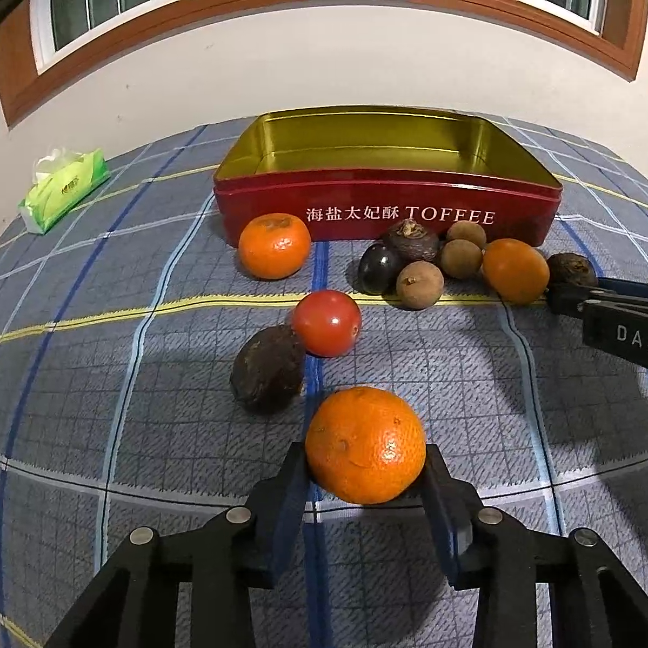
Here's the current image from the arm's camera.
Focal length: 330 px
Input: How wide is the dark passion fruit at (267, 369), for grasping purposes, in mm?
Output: roughly 34 millimeters
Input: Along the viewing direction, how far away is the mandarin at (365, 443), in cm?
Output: roughly 9.8 centimeters
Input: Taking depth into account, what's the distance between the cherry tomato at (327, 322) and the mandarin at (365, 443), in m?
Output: roughly 0.061 meters
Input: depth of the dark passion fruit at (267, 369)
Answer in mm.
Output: roughly 125 millimeters
